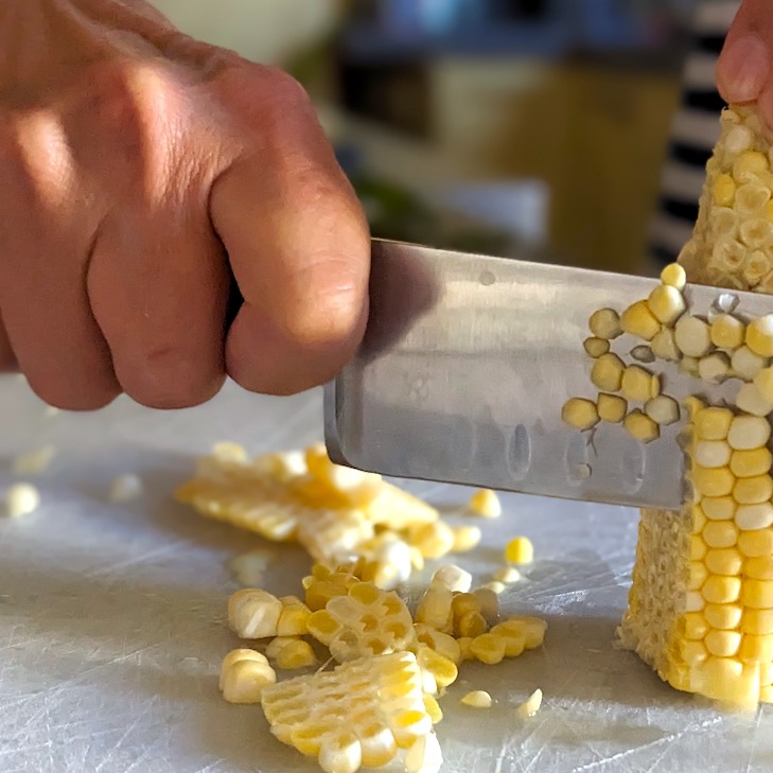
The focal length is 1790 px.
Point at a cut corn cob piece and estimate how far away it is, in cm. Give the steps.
Pixel: (737, 545)
Opposite edges: (732, 703), (757, 119)
Span in pixels = √((757 − 732)² + (703 − 119)²) = 585 px
True span ≈ 12.0 cm
Depth = focal length × true span ÷ span in pixels = 1790 × 12.0 ÷ 585 = 36.7 cm
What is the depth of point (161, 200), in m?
0.359
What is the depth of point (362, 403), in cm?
38.3
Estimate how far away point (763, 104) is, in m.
0.351
